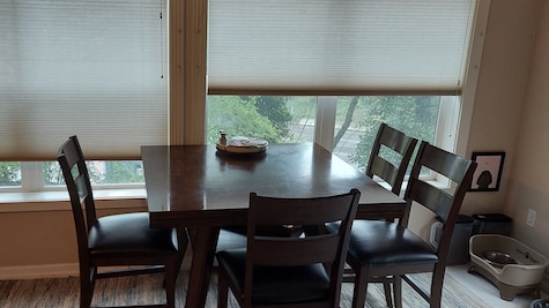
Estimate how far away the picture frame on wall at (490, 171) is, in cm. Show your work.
Opposite edges: (487, 151), (487, 191)
Real size ≈ 27.6 cm
Apparent size = 191 - 151 = 40 px
Focal length ≈ 500 px
Depth = focal length × real size / apparent size = 500 × 27.6 / 40 = 345.0 cm
